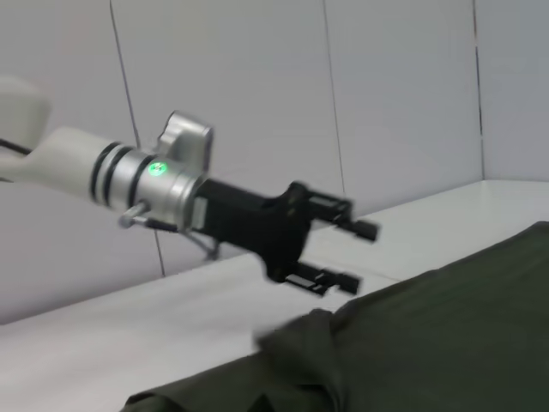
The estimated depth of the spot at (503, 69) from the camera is 109.1 centimetres.
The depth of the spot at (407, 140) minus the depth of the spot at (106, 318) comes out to 40.8 centimetres.
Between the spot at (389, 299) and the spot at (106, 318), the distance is 35.7 centimetres.
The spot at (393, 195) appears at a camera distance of 108.5 centimetres.
